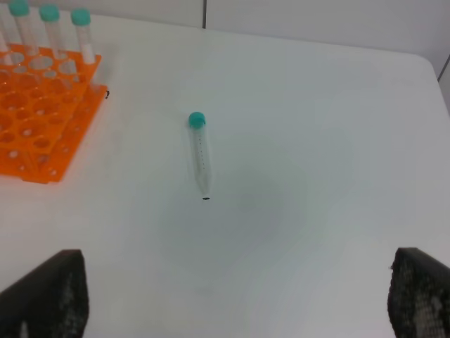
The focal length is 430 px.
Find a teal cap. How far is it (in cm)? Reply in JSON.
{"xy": [80, 15], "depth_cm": 50.3}
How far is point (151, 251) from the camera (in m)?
0.430
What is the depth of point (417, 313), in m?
0.111
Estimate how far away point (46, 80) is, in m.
0.507
